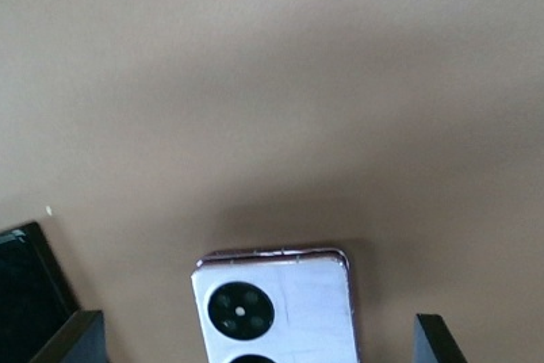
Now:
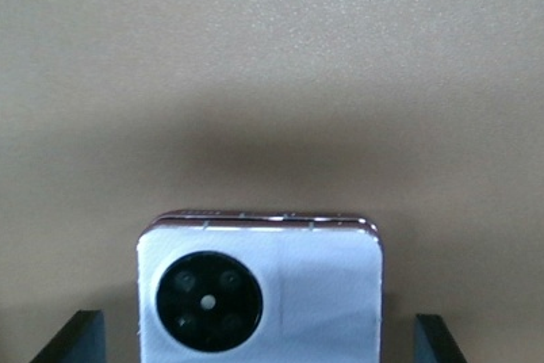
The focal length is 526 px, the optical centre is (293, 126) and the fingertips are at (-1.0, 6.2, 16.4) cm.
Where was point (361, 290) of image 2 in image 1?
[335, 296]
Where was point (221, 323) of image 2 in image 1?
[249, 322]
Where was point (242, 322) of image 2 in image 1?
[263, 321]
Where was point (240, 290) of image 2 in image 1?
[258, 302]
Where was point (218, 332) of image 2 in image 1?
[248, 328]
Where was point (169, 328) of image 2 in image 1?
[219, 328]
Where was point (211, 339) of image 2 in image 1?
[245, 332]
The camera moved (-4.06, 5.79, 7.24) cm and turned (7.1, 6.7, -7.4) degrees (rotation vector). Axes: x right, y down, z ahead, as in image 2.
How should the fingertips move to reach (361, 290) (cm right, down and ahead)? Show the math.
Same point in image 1: (335, 296)
Lens distortion: small
Without the rotation = (335, 296) rotated by (-7.1, -6.7, 7.4) degrees = (246, 371)
Parallax in x = 246 - 361 = -115 px
Pixels from centre = 246 - 293 = -47 px
Depth = (focal length * move right - pixels from centre * move ahead) / parallax = (526 * (-4.06) - (-47) * 7.24) / (-115) = (-2135.56 - (-340.28)) / (-115) = -1795.28 / (-115) = 15.6 cm
Right of the camera = (x - centre x) * depth / focal length = (361 - 293) * 15.6 / 526 = 2.0 cm
Down from the camera = (y - centre y) * depth / focal length = (290 - 126) * 15.6 / 526 = 4.9 cm
From the fingertips = (right, down, depth) - fingertips = (2.0, 4.9, 15.6) - (-1.0, 6.2, 16.4) = (3.0, -1.3, -0.8) cm
If I closed now, would that point be between the fingertips? maybe
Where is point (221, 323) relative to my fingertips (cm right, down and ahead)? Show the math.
Same point in image 1: (249, 322)
Lens distortion: small
Without the rotation = (249, 322) rotated by (-7.1, -6.7, 7.4) degrees = (150, 393)
Parallax in x = 150 - 221 = -71 px
Pixels from centre = 150 - 293 = -143 px
Depth = (focal length * move right - pixels from centre * move ahead) / parallax = (526 * (-4.06) - (-143) * 7.24) / (-71) = (-2135.56 - (-1035.32)) / (-71) = -1100.24 / (-71) = 15.5 cm
Right of the camera = (x - centre x) * depth / focal length = (221 - 293) * 15.5 / 526 = -2.1 cm
Down from the camera = (y - centre y) * depth / focal length = (323 - 126) * 15.5 / 526 = 5.8 cm
From the fingertips = (right, down, depth) - fingertips = (-2.1, 5.8, 15.5) - (-1.0, 6.2, 16.4) = (-1.1, -0.4, -0.9) cm
If I closed now, would that point be between the fingertips? yes
